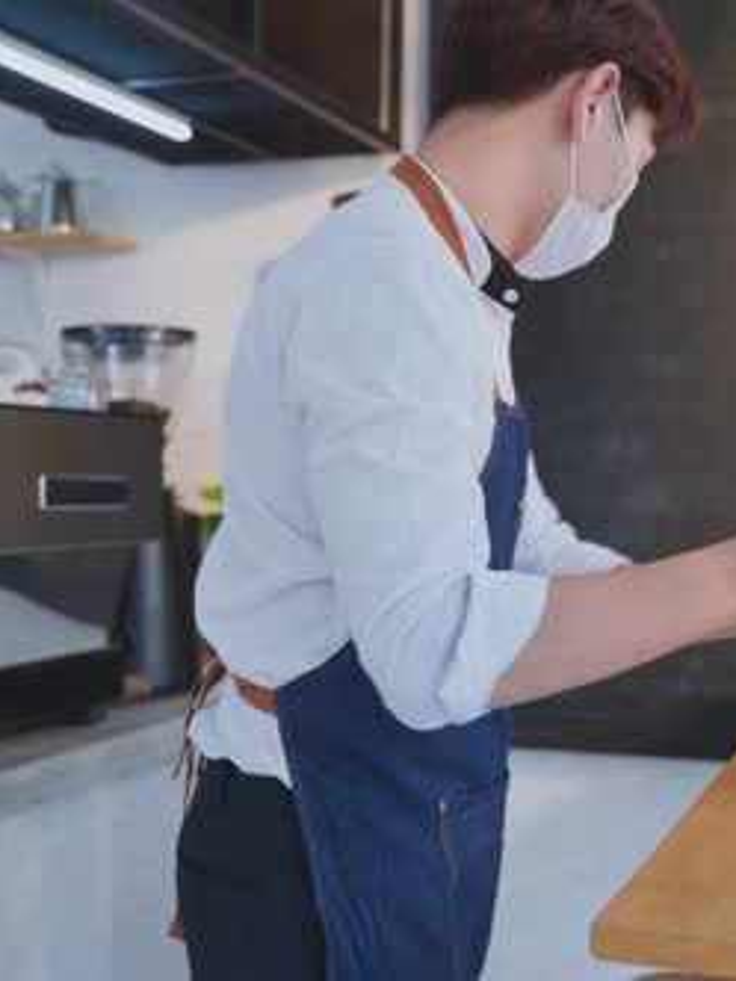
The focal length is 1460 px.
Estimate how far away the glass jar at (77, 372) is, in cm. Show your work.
Edge pixels: (78, 325), (78, 408)
True size ≈ 11.7 cm
Apparent size = 408 − 325 = 83 px
Depth = focal length × true size / apparent size = 1460 × 11.7 / 83 = 205.8 cm
